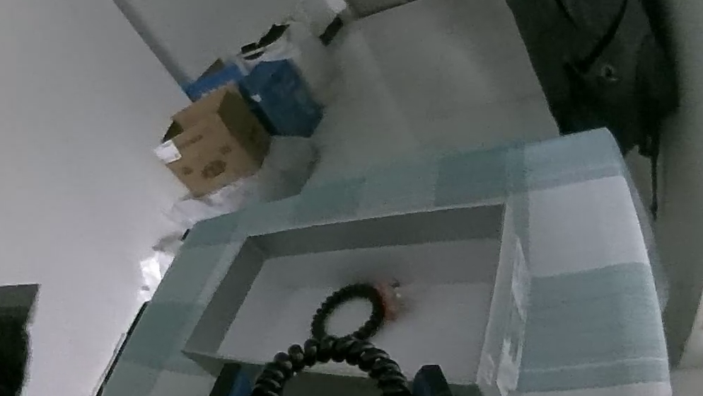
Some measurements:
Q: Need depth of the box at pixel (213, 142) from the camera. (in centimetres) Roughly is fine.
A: 116 centimetres
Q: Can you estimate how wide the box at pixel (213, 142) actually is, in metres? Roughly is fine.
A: 0.29 metres
